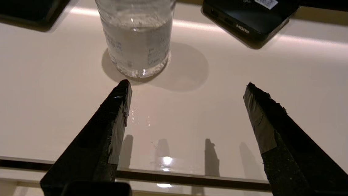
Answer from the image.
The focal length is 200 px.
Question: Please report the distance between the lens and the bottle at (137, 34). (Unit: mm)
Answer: About 171 millimetres from the camera.

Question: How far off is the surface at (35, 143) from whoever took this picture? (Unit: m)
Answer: The camera is 0.171 metres from the surface at (35, 143).

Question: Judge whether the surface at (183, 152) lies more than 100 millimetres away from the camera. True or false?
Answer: True

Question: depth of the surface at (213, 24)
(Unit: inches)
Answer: 10.7 inches from the camera.

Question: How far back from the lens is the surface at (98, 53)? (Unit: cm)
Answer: The depth is 22.5 centimetres.

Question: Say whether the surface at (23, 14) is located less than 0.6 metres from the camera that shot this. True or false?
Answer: True

